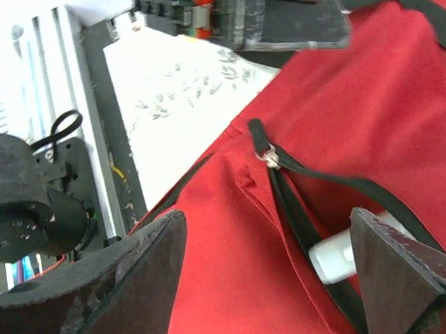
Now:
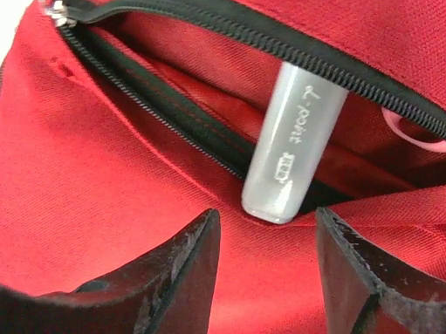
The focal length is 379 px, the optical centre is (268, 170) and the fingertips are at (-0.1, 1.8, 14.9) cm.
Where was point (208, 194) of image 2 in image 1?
[311, 301]
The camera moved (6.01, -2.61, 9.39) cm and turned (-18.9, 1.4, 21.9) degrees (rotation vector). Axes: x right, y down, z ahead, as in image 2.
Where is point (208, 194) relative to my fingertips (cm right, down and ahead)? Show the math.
Match in image 1: (311, 301)
Lens distortion: small
With the camera's turn undone = (311, 301) rotated by (18.9, -1.4, -21.9) degrees = (320, 152)
Shift in x = 320 − 208 = 112 px
Pixels from centre = 320 − 268 = 52 px
Depth = (focal length × move right − pixels from centre × move ahead) ÷ shift = (379 × 6.01 − 52 × 9.39) ÷ 112 = (2277.79 − 488.28) ÷ 112 = 1789.51 ÷ 112 = 16.0 cm
Right of the camera = (x − centre x) × depth ÷ focal length = (208 − 268) × 16.0 ÷ 379 = -2.5 cm
Down from the camera = (y − centre y) × depth ÷ focal length = (194 − 170) × 16.0 ÷ 379 = 1.0 cm
Offset = (right, down, depth) − fingertips = (-2.5, 1.0, 16.0) − (-0.1, 1.8, 14.9) = (-2.4, -0.8, 1.1) cm
Between the fingers? maybe
